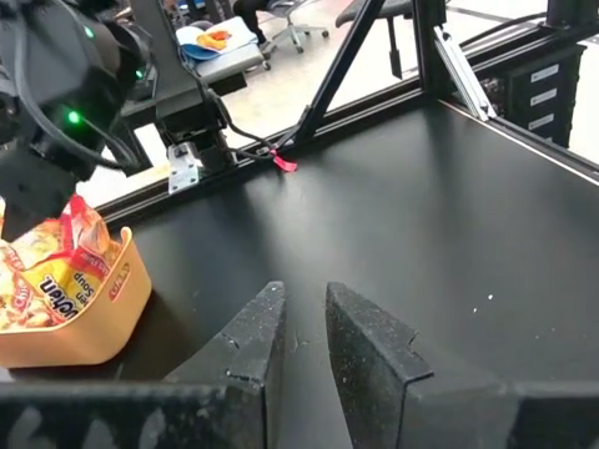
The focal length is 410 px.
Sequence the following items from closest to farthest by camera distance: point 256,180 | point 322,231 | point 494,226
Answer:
1. point 494,226
2. point 322,231
3. point 256,180

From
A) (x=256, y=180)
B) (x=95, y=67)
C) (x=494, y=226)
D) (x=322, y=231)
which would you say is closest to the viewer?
(x=95, y=67)

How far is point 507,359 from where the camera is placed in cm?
30.0

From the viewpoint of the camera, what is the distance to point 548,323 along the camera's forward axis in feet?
1.026

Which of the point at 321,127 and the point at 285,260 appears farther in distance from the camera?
the point at 321,127

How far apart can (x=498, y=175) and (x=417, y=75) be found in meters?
0.276

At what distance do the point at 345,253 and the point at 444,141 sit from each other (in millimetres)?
227

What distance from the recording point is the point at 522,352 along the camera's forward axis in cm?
30.1

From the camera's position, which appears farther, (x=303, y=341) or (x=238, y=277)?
(x=238, y=277)

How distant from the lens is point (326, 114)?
0.657 m

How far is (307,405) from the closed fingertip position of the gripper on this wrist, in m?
0.234

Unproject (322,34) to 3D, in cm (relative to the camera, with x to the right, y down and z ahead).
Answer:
(21.5, -182.3, 390.2)

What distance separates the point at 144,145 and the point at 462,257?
34.28 inches

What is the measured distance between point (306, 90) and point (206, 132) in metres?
2.578

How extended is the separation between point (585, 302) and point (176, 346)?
351 millimetres

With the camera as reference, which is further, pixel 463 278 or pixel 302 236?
pixel 302 236

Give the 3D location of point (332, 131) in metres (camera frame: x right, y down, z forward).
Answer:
(0.049, -0.142, 0.624)

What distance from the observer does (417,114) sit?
0.617 m

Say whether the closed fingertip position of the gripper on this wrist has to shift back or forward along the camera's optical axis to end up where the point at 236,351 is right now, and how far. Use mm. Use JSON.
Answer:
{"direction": "back", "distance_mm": 43}

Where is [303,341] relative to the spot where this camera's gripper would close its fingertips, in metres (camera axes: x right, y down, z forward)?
(0.002, 0.083, 0.248)

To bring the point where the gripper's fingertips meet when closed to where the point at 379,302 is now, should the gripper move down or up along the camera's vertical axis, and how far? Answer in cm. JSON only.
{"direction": "down", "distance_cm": 5.0}

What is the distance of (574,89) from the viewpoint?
682 millimetres

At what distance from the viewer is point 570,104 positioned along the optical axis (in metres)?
0.697

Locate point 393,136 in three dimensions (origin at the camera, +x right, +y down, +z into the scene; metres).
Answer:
(0.132, -0.125, 0.585)

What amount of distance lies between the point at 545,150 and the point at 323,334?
33.2 cm

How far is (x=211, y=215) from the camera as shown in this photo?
55.8cm

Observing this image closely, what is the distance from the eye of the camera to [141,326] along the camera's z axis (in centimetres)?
42.6
